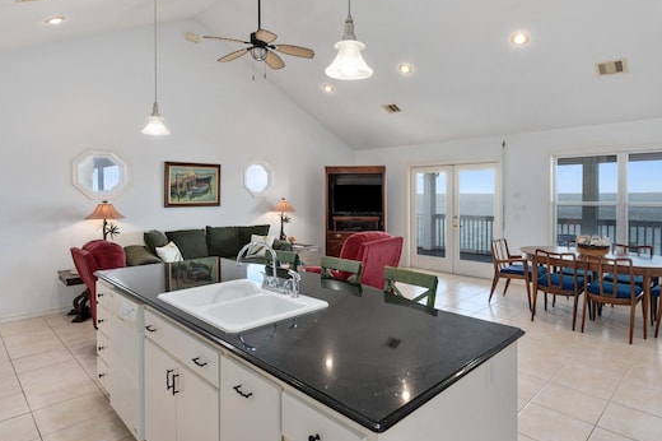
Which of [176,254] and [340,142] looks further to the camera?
[340,142]

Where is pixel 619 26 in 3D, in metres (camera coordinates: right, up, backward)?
(2.89, 1.94, -3.55)

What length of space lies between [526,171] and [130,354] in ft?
18.8

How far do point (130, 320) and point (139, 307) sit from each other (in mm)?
128

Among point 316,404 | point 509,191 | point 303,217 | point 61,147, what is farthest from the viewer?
point 303,217

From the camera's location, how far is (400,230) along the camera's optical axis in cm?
773

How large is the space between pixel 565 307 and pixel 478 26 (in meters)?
3.66

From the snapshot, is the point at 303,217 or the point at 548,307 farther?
the point at 303,217

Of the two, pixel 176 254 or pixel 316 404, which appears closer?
pixel 316 404

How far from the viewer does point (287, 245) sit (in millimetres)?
6369

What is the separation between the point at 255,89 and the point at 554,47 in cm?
474

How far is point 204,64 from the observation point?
613 centimetres

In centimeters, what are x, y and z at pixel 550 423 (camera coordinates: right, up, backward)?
(142, -131, -244)

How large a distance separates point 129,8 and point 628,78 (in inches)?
225

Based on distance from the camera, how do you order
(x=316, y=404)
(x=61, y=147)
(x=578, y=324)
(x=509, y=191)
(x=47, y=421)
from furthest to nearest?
(x=509, y=191) > (x=61, y=147) > (x=578, y=324) > (x=47, y=421) > (x=316, y=404)

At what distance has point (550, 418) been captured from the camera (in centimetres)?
250

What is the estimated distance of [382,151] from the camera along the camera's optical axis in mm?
7977

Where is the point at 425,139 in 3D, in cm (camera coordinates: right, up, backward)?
(179, 153, -702)

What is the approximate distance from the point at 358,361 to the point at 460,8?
13.2 ft

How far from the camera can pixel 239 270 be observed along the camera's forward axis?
2880mm

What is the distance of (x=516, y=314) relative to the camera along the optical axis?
4584mm

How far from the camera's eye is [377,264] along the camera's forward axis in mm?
4285

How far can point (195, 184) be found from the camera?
6162 mm
